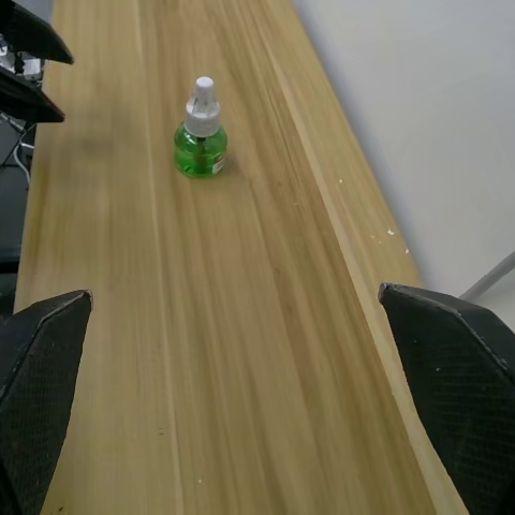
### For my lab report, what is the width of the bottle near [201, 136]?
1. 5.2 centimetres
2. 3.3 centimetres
2.

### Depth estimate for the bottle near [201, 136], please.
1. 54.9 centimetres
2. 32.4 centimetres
2.

